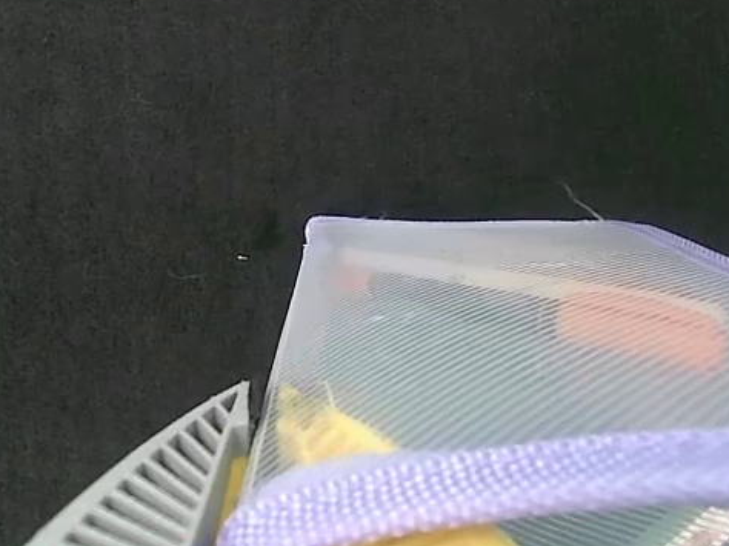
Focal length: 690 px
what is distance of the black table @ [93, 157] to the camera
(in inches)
11.5 in.
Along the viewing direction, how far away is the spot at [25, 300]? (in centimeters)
28.5 cm.
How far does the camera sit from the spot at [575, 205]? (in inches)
11.8 in.
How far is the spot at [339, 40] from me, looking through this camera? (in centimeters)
30.7 cm.
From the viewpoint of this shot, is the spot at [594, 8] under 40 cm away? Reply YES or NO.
YES.
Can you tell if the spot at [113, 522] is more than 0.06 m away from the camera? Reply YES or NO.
YES.
